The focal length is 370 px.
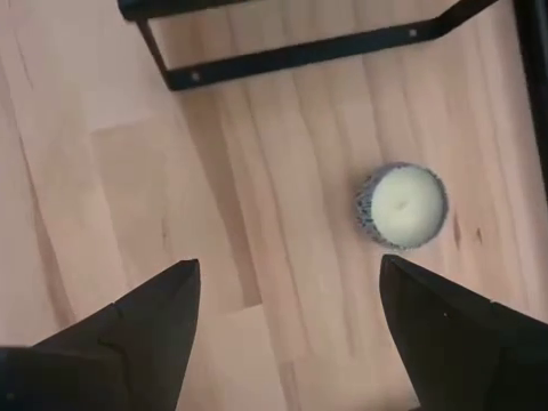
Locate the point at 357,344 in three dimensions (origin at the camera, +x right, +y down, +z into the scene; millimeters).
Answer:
(66, 110, 294)

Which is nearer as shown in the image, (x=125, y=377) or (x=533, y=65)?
(x=125, y=377)

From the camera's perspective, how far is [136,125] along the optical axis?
0.26 meters

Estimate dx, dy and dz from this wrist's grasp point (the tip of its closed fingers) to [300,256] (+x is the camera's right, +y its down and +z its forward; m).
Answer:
(0.014, 0.020, 0.175)

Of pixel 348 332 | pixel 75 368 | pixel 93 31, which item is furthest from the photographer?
pixel 348 332

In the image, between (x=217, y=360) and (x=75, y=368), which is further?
(x=217, y=360)

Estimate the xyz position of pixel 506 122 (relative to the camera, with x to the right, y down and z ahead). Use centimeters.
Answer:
(18.8, -6.7, 30.6)

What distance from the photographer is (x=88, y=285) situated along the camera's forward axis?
0.859ft

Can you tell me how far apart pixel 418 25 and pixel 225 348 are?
290 millimetres

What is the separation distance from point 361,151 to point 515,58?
14.9 cm

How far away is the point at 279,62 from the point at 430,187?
14.3cm

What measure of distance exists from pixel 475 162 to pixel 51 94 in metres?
0.33

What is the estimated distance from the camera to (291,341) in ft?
0.94

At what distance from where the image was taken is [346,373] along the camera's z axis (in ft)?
0.96

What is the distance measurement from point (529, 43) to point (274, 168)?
22.5 cm

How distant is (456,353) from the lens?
0.248 feet

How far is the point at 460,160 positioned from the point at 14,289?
35.1 centimetres

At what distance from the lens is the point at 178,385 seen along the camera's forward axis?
0.08 meters

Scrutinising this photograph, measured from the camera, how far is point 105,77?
0.852ft

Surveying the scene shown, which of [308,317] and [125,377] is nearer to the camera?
[125,377]

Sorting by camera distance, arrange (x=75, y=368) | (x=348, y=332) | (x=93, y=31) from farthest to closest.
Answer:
(x=348, y=332)
(x=93, y=31)
(x=75, y=368)

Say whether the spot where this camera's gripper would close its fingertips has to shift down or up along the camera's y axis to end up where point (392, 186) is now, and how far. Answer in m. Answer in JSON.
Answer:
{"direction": "up", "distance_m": 0.032}

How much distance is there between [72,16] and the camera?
255mm

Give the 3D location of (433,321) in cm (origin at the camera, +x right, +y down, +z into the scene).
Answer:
(3.5, 2.6, 8.2)

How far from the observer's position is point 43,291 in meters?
0.26

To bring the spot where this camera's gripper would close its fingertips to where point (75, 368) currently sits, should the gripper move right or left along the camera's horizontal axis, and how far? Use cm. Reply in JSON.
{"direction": "left", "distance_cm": 2.9}

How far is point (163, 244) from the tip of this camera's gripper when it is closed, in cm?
18.2
